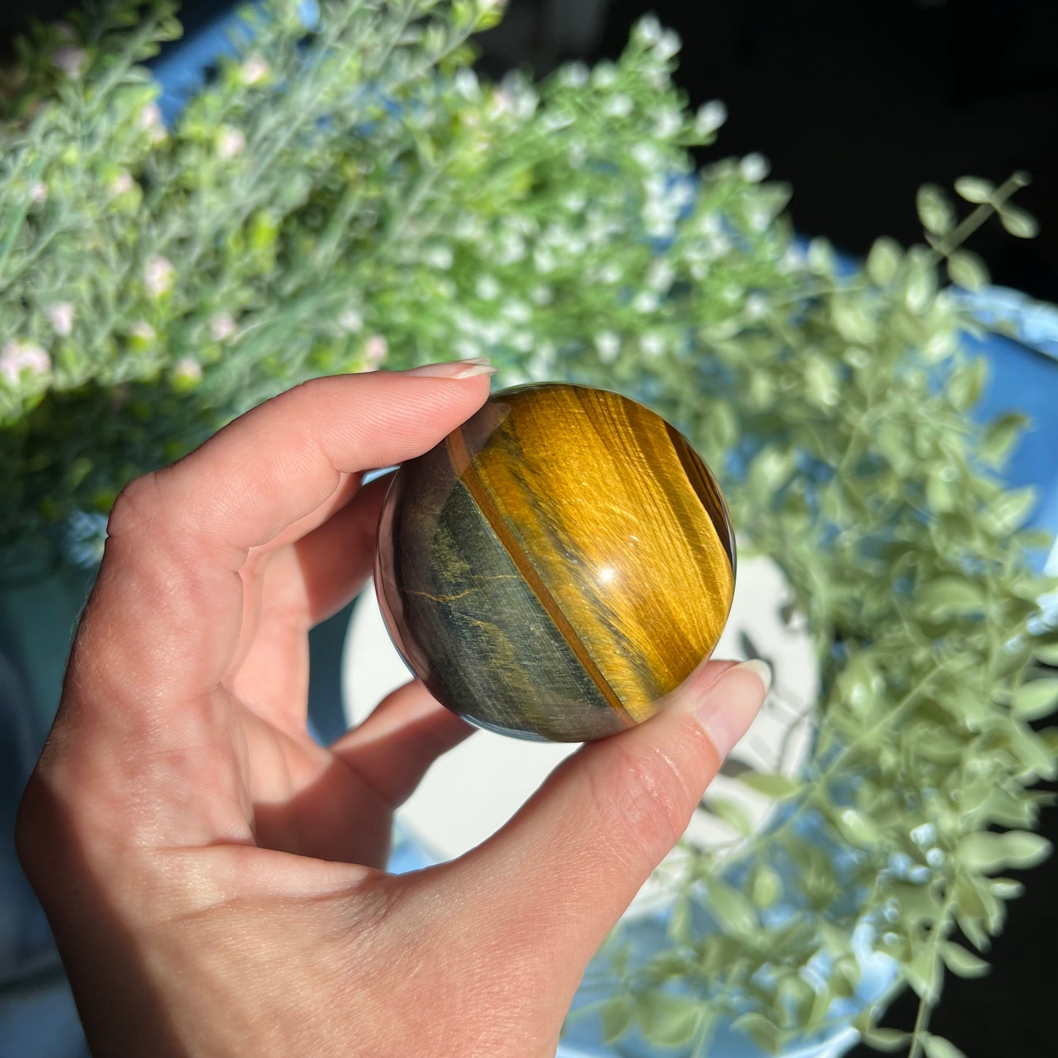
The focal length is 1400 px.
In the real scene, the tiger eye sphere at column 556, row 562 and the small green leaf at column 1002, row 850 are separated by 10.7 cm, point to point.
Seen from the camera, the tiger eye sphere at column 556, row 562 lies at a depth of 21.3 cm.
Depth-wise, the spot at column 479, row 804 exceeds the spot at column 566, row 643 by 7.8 cm.
